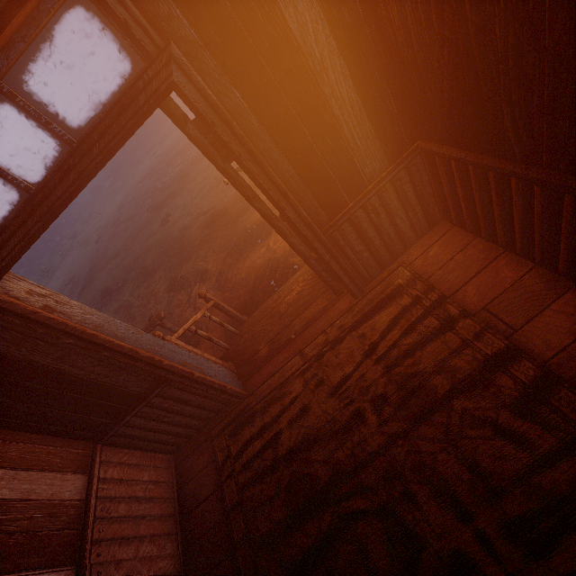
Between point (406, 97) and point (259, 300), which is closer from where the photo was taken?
point (406, 97)

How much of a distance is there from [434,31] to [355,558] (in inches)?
119

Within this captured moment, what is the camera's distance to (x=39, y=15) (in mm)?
1236

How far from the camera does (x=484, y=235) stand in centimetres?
236

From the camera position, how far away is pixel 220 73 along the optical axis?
4.96 feet

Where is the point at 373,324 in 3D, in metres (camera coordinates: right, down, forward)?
(0.77, 0.33, 2.58)

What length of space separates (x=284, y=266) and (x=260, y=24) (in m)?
3.96

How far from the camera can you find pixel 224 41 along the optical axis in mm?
1449

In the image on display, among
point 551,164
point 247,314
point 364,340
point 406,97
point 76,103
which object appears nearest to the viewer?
point 551,164

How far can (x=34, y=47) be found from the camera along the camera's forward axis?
54625mm

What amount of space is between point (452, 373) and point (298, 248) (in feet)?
4.87

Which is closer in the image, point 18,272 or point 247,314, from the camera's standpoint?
point 247,314

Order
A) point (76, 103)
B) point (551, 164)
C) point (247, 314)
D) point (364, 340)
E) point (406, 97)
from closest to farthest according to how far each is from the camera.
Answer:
point (551, 164)
point (406, 97)
point (364, 340)
point (247, 314)
point (76, 103)

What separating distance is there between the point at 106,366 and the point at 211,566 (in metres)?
1.83

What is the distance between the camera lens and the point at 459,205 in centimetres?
234

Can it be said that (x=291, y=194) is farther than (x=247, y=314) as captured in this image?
No

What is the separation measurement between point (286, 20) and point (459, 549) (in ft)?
9.77

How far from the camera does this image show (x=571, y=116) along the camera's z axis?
1.23 metres

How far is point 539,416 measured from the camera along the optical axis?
1.66 metres

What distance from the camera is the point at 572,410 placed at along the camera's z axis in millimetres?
1601

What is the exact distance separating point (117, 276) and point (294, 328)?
1002 cm

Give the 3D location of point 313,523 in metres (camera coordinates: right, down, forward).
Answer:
(0.18, 1.67, 2.05)

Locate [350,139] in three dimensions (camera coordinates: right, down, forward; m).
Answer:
(0.43, -1.02, 1.99)
